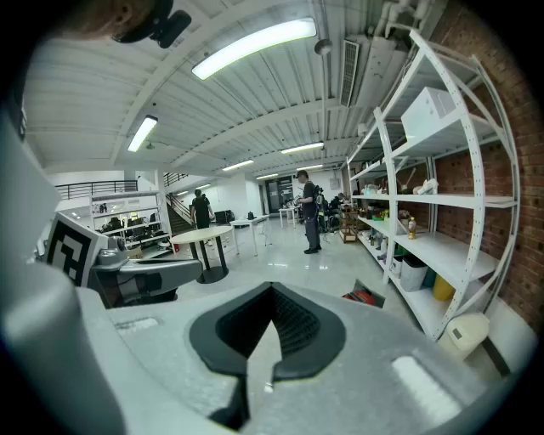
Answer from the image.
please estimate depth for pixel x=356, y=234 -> It's 254.7 cm away.
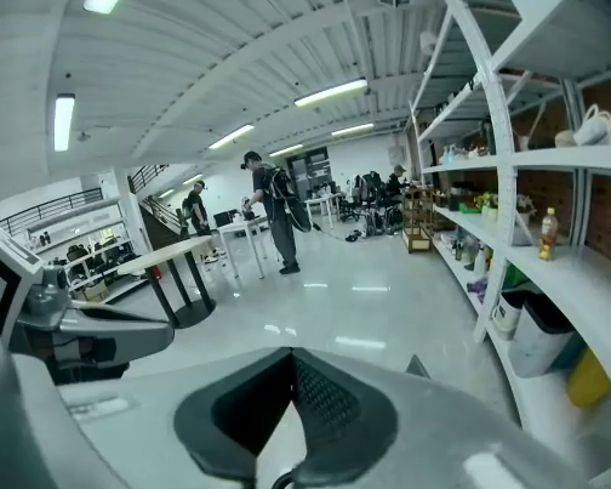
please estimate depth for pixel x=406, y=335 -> It's 103.3 cm away.
